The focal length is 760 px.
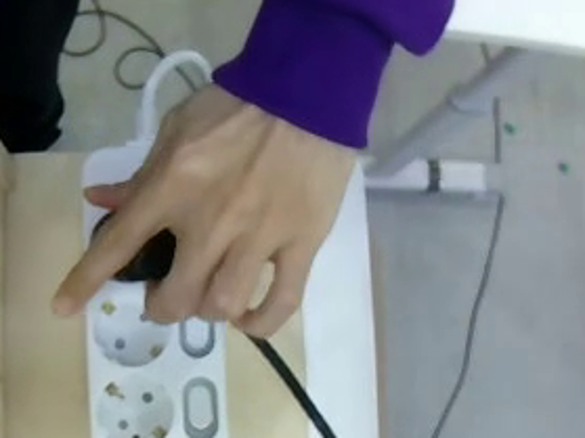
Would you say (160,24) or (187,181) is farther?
(160,24)

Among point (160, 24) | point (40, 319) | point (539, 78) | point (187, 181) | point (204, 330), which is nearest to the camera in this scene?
point (187, 181)

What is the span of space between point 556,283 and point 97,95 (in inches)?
38.84

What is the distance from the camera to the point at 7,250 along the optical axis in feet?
1.313

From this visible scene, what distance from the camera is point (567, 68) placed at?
5.273 feet

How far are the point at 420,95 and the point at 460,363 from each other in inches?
21.06

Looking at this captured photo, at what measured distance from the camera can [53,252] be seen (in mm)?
405

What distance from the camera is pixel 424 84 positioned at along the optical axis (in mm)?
1523

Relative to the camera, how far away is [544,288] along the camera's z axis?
1.499m

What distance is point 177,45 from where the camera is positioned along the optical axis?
1.445 meters

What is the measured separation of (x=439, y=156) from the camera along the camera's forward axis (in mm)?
1506

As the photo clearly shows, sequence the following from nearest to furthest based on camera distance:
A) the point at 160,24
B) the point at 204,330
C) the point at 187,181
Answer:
1. the point at 187,181
2. the point at 204,330
3. the point at 160,24

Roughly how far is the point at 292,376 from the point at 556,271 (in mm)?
1232

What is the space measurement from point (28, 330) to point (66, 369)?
0.031 metres

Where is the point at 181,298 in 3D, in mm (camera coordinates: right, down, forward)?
(-46, 33, 310)

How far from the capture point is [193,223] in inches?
12.03

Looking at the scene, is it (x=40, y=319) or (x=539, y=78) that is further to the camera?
(x=539, y=78)

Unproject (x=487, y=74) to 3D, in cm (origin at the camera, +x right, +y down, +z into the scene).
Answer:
(24.7, -18.4, 92.5)

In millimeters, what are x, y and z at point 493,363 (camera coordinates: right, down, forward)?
(405, 274, 1454)

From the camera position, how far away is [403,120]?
4.912 ft

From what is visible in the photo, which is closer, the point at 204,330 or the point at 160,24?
the point at 204,330

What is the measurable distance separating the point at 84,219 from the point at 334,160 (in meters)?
0.149

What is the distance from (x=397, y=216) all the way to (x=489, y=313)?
10.41 inches
